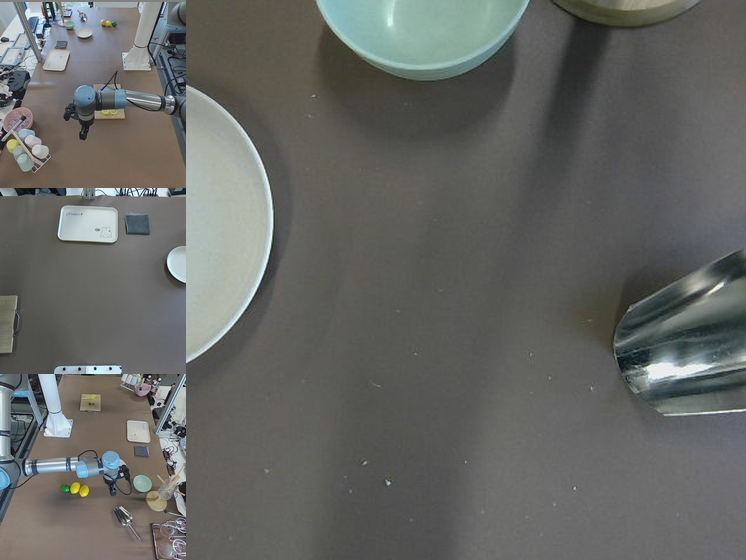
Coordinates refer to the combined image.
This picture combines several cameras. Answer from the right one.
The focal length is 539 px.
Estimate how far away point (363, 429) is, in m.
0.351
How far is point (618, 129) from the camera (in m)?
0.361
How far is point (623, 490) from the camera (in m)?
0.341
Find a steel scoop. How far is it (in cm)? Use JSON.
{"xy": [731, 327], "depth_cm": 33.0}
